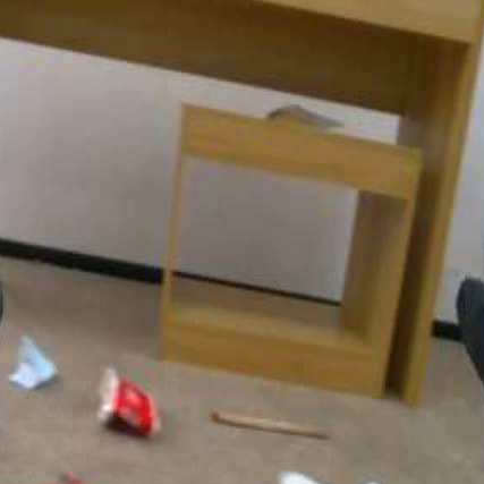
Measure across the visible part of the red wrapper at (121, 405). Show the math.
Physical size ≈ 13.0 cm
Edge pixels: (99, 391), (158, 429)
Apparent size = √((158 − 99)² + (429 − 391)²) = 70 px
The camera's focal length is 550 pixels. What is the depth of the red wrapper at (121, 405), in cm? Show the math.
Distance from the camera = focal length × physical size / apparent size = 550 × 13.0 / 70 = 102.1 cm
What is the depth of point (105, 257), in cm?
199.2
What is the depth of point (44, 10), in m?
1.587
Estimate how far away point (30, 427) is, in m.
0.998
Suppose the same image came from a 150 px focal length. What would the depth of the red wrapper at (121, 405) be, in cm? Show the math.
Distance from the camera = focal length × physical size / apparent size = 150 × 13.0 / 70 = 27.9 cm
